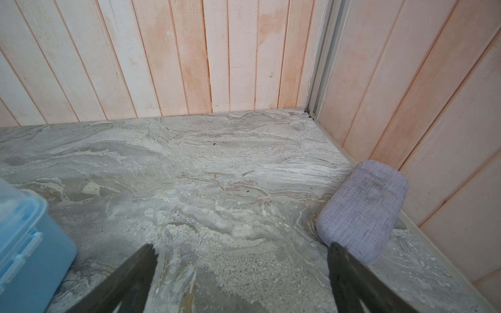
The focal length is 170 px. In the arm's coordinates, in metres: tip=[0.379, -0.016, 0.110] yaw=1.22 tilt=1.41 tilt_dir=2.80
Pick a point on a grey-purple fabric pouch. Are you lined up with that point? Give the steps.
Grey-purple fabric pouch: at (360, 211)
Going straight down, the gripper lands: below the picture
Gap right in the picture ≈ 0.132 m
Gap up in the picture ≈ 0.069 m
Picture right, in the arm's axes = (cos(yaw), sin(yaw)) = (cos(1.22), sin(1.22)) = (0.344, 0.939)
Picture up, in the arm's axes = (-sin(yaw), cos(yaw)) = (-0.939, 0.344)
Move = gap right × picture right + gap up × picture up = 0.132 × (0.344, 0.939) + 0.069 × (-0.939, 0.344) = (-0.019, 0.148) m
Target = tip + move = (0.379, -0.016) + (-0.019, 0.148) = (0.360, 0.132) m
Distance to move = √((-0.019)² + 0.148²) = 0.149 m
Lined up (within 0.02 m)? 0.149 ≥ 0.02, so no
